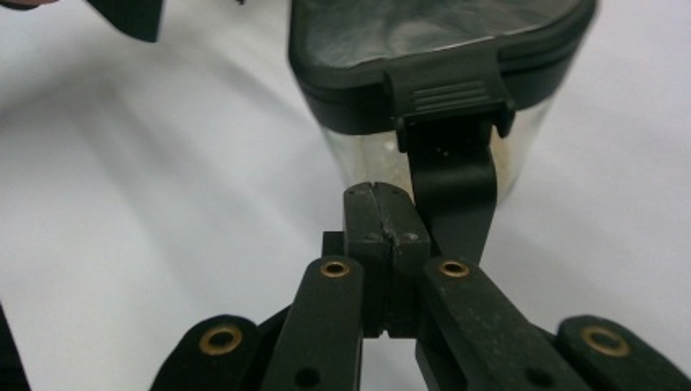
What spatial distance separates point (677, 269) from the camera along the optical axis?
12.5cm

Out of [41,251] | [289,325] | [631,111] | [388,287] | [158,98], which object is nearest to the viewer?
[289,325]

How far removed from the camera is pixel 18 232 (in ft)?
0.690

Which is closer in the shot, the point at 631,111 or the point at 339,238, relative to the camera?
the point at 339,238

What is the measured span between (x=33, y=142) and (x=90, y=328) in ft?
0.521

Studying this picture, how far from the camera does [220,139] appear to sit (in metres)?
0.206

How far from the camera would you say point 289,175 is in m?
0.183

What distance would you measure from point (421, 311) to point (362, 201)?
0.031 metres

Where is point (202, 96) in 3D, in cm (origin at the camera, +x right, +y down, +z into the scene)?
(-9.1, -6.3, 22.6)

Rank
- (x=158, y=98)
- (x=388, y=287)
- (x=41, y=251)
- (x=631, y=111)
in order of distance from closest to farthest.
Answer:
(x=388, y=287) < (x=631, y=111) < (x=41, y=251) < (x=158, y=98)

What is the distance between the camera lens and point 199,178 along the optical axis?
196 millimetres

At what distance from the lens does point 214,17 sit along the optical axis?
0.263 m

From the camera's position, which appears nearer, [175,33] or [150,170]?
[150,170]

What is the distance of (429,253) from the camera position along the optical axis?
0.075m

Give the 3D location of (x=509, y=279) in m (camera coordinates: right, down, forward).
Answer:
(0.063, 0.032, 0.136)

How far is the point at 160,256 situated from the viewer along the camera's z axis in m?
0.179

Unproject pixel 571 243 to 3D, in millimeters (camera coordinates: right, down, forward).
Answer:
(88, 19, 136)

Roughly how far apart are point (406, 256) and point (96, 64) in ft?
1.002

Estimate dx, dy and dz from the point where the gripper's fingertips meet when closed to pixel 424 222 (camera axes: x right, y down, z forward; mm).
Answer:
(10, 0, -28)

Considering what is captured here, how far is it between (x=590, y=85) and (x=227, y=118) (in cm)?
19.3

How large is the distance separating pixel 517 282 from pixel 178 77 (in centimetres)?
23.8

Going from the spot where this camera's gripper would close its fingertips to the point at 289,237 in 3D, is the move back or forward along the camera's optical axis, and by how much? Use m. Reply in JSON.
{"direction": "forward", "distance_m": 0.054}

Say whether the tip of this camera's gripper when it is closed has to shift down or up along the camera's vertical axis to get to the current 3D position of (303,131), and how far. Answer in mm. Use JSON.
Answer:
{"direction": "up", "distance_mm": 42}

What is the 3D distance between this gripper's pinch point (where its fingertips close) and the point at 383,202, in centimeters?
2.3

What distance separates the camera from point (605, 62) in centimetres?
17.0

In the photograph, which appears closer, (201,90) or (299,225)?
(299,225)
